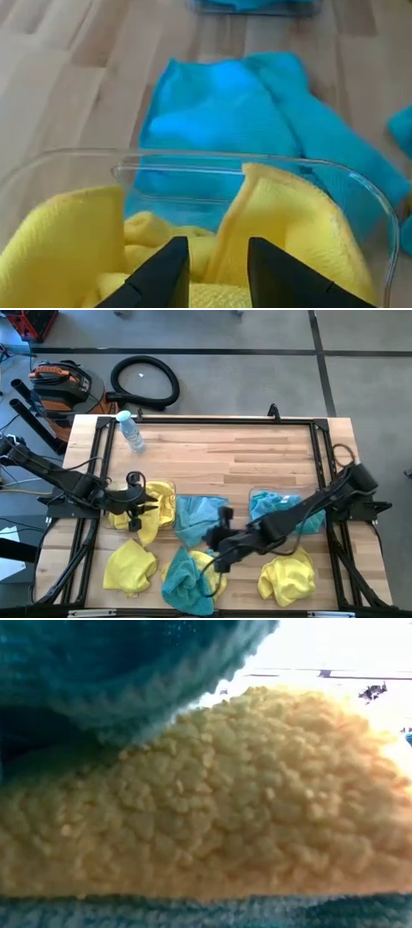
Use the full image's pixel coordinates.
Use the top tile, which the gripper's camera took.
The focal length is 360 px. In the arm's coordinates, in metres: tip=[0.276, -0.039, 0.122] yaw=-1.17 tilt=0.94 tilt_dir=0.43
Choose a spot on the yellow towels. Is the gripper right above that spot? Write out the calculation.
Yellow towels: at (277, 230)
Where the gripper would land: (219, 296)
Gap right in the picture ≈ 0.028 m
Gap up in the picture ≈ 0.033 m
Picture right, in the arm's axes = (cos(yaw), sin(yaw)) = (cos(-1.17), sin(-1.17)) = (0.390, -0.921)
Picture up, in the arm's axes = (-sin(yaw), cos(yaw)) = (0.921, 0.390)
Move = gap right × picture right + gap up × picture up = 0.028 × (0.390, -0.921) + 0.033 × (0.921, 0.390) = (0.041, -0.013) m
Goal = tip + move = (0.276, -0.039) + (0.041, -0.013) = (0.317, -0.052) m
Length of the move = √(0.041² + (-0.013)²) = 0.043 m
Lined up (within 0.02 m)? 0.043 ≥ 0.02, so no
